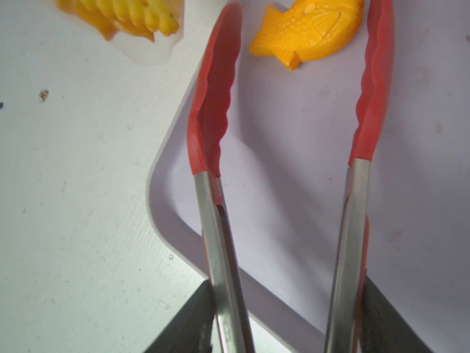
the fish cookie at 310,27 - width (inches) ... 1.4
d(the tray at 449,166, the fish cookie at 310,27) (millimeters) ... 101
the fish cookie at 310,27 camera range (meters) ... 0.119
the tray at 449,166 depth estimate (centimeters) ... 11.4
